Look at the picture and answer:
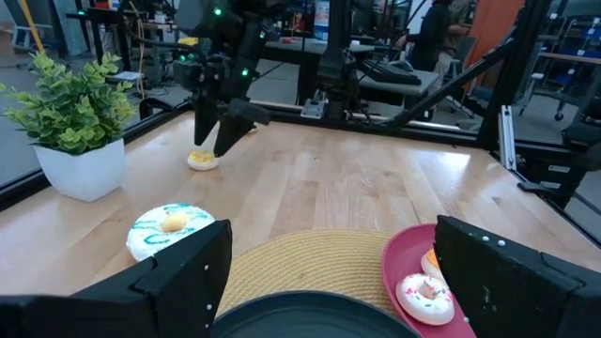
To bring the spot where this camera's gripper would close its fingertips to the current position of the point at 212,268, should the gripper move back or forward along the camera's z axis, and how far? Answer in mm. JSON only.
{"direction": "back", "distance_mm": 23}

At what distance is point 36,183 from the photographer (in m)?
0.388

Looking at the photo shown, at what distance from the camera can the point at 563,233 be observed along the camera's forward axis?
42.6 cm

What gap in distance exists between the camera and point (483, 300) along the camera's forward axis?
0.081m

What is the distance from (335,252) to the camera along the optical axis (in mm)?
340

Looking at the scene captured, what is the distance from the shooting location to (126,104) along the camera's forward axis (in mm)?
364

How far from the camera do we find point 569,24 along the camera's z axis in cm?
388.0

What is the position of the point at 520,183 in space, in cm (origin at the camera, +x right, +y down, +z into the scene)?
(39.8, 2.0, 55.1)

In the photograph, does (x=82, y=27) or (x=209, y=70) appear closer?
(x=209, y=70)

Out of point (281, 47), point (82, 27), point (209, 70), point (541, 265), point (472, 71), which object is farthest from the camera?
point (82, 27)

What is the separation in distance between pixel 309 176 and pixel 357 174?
88 mm

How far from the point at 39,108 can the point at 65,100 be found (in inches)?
1.01

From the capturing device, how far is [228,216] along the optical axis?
38.5 centimetres

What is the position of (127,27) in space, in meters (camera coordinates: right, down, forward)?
(-1.975, -1.627, 3.379)

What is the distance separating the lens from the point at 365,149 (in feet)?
2.093

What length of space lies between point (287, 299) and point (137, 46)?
4082 mm

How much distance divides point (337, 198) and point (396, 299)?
19.2cm

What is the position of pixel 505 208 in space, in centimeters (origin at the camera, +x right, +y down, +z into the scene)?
(31.8, 5.7, 47.3)

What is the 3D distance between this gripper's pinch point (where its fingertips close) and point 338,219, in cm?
29.9

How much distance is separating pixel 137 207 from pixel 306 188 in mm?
233

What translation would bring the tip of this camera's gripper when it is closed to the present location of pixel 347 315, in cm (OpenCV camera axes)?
(2.6, 9.7, 13.4)

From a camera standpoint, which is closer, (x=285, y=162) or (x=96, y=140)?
(x=96, y=140)

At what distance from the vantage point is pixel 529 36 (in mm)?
601

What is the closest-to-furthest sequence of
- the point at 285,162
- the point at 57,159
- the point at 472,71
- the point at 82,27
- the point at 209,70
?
the point at 57,159, the point at 209,70, the point at 285,162, the point at 472,71, the point at 82,27

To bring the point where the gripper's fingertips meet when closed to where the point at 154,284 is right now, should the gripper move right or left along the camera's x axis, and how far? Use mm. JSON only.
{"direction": "left", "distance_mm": 41}

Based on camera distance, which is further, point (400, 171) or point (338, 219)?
point (400, 171)

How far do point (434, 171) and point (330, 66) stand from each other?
1.040ft
